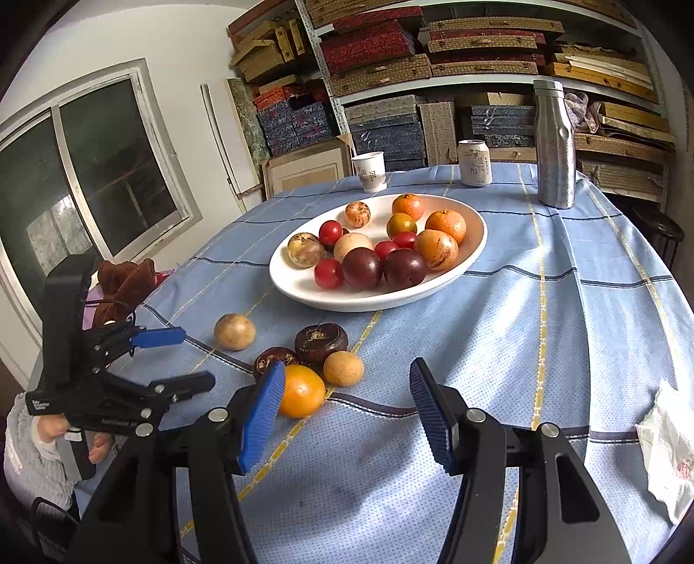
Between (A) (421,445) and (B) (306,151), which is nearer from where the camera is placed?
(A) (421,445)

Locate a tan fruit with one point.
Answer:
(234, 332)

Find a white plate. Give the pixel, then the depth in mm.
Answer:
(405, 295), 201 mm

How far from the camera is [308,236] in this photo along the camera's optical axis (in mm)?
320

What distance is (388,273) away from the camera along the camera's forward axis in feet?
0.786

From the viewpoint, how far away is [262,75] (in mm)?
1236

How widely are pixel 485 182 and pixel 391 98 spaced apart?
40.72 inches

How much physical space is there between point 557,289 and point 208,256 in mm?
597

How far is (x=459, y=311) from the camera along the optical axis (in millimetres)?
220

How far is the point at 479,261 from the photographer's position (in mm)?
266

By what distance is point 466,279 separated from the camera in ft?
0.821

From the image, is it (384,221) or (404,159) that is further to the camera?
(404,159)

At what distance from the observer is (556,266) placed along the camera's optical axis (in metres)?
0.220

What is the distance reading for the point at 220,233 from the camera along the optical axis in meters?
0.609

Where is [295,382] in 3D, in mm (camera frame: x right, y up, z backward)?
(-35, -57, -165)

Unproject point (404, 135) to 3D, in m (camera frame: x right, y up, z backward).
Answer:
(0.289, 0.841, -1.199)

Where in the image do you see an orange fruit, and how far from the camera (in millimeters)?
[302, 391], 164 millimeters

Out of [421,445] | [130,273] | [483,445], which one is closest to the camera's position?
[483,445]

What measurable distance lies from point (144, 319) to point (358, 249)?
1.364 ft

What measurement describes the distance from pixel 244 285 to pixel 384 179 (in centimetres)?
38.4

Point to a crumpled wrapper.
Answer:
[668, 438]
